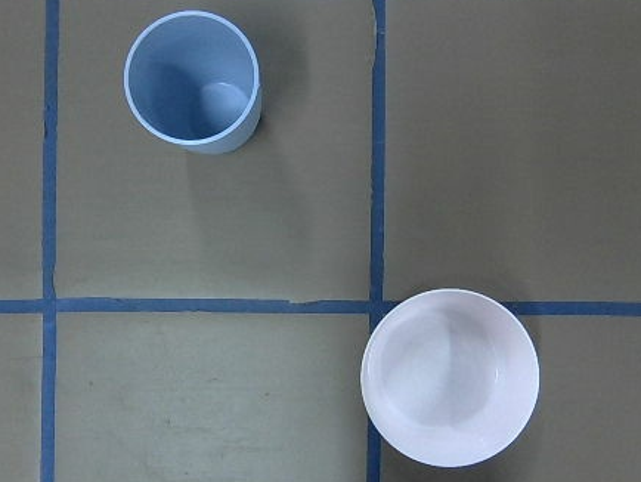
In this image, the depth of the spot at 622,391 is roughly 487 mm.
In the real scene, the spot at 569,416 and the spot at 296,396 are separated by 195 mm, point to point.
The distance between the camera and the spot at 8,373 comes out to 488 mm.
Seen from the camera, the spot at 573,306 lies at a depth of 487 mm.
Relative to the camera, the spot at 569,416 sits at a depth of 486 mm.
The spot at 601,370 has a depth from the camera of 487 mm.
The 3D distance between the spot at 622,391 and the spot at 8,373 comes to 436 mm.
